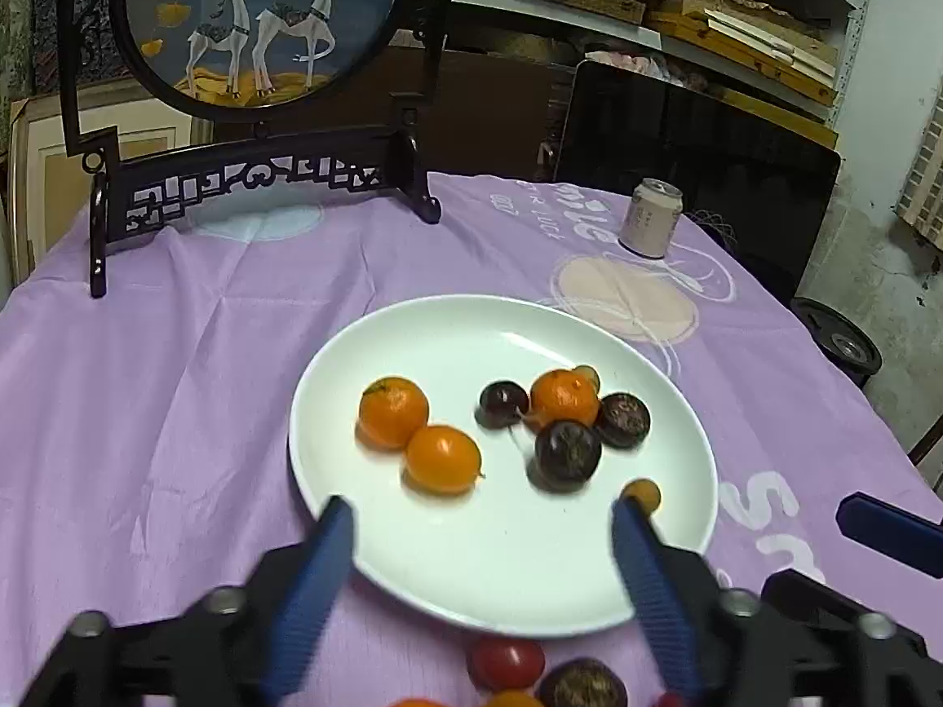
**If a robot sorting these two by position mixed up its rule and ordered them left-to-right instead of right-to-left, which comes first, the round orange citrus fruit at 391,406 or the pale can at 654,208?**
the round orange citrus fruit

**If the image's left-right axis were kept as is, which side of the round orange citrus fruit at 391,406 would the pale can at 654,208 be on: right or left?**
right

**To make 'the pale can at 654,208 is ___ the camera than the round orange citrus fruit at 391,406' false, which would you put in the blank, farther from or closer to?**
closer to

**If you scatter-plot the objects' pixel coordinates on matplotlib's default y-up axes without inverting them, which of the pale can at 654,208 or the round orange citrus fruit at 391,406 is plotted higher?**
the round orange citrus fruit

